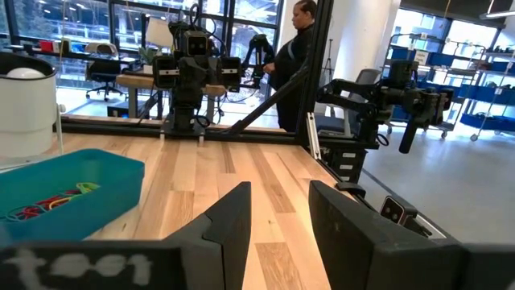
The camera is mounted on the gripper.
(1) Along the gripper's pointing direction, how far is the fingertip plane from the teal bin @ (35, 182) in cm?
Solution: 23.9 cm.
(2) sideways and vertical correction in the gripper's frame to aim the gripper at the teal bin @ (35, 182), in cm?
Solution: Left by 33.9 cm, down by 12.1 cm.
